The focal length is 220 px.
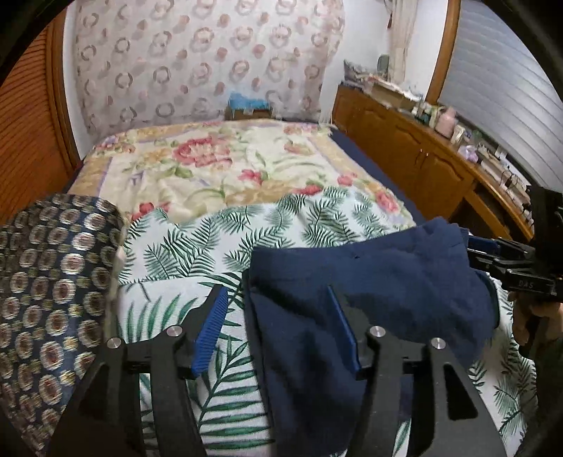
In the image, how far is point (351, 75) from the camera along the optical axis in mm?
1437

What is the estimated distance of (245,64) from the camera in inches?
49.73

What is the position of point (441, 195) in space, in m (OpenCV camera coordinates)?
(0.975, -0.241, 0.997)

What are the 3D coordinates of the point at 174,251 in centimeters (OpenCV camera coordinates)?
(-21.6, 3.0, 42.1)

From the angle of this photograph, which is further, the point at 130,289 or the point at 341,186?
the point at 341,186

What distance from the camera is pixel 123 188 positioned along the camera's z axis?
59.3 cm

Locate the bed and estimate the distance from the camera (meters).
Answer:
(218, 246), 0.461 meters

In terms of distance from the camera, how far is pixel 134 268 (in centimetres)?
36.9

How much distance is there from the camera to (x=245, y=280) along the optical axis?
16.9 cm

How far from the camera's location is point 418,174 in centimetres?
112.6

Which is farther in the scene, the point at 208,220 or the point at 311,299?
the point at 208,220

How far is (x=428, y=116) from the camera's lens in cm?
114.6

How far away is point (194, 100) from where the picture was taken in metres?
1.358

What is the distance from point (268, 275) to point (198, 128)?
1.078 m

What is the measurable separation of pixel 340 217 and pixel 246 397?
0.512 meters

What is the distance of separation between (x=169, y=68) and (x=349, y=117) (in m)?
1.521

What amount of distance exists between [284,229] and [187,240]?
228 millimetres

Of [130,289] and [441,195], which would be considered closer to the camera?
[130,289]
